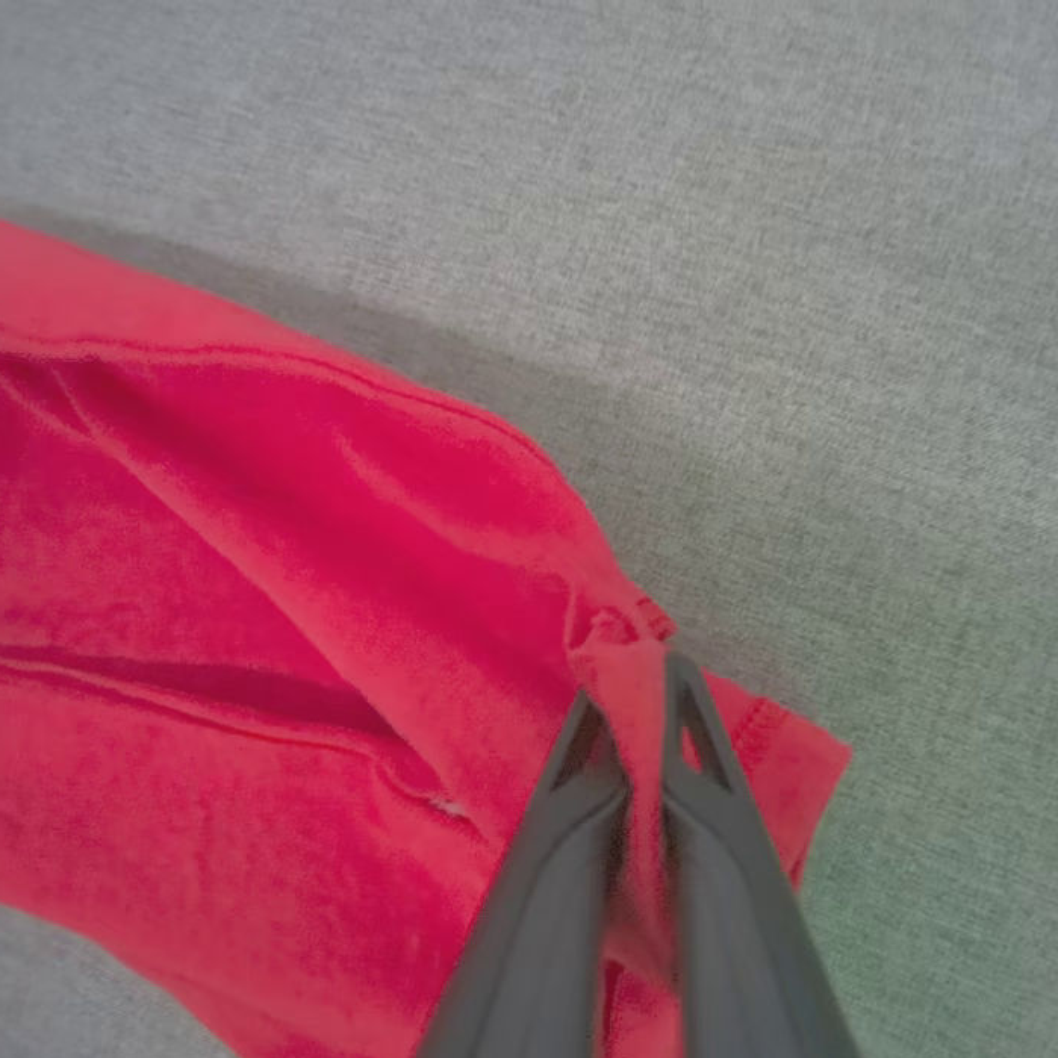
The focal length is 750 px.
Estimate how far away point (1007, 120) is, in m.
0.170
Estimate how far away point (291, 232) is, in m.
0.194
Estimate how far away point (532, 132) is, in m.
0.192
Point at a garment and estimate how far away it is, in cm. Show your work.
Location: (192, 600)
Edge pixels: (60, 922), (306, 338)
Size in the image = sqrt((306 - 60)**2 + (922 - 338)**2) = 634 px
Actual size ~ 13.3 cm
Distance from the camera = focal length * actual size / size in the image = 750 * 13.3 / 634 = 15.7 cm
